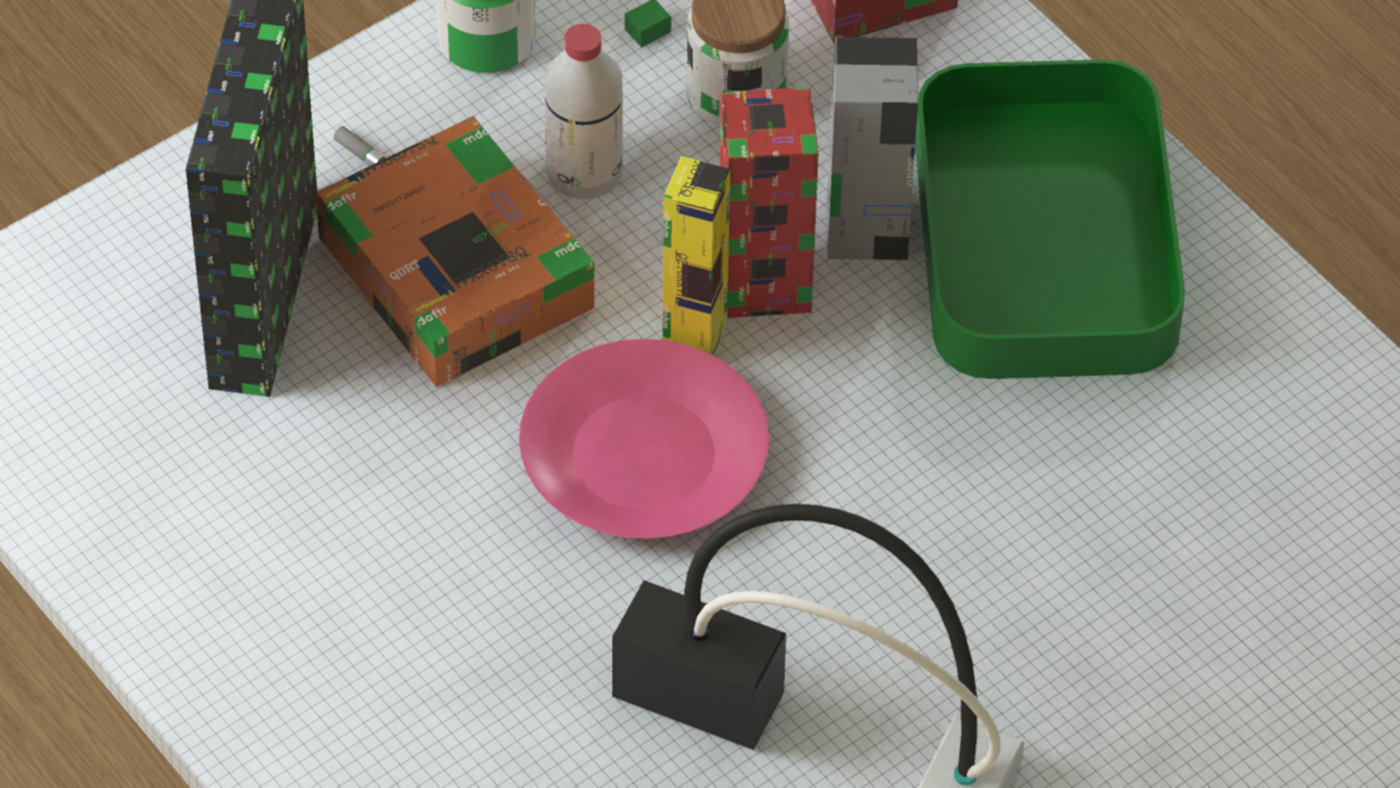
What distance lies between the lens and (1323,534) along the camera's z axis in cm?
421.1

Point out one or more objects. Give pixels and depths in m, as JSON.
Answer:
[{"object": "bin", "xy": [1048, 219], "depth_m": 4.402}, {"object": "box", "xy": [252, 192], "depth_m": 4.078}]

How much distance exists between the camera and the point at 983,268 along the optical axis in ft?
14.336

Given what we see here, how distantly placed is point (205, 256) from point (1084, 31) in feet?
5.390

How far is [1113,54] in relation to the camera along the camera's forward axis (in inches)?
218.11

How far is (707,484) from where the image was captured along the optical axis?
422.8cm

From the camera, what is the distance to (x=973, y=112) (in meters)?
4.473

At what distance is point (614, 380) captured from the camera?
428.5cm

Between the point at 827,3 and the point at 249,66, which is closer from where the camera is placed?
the point at 249,66

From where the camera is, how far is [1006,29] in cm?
453.5

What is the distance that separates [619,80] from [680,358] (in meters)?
0.240

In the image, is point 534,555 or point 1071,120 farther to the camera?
point 1071,120

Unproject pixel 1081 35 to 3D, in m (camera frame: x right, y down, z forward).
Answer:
(0.403, -0.378, 5.556)

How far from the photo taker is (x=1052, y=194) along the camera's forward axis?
4.419m

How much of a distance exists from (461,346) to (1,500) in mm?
390

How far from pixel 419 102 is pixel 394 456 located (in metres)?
0.376

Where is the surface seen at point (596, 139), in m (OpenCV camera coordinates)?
(-0.086, -0.211, 4.356)
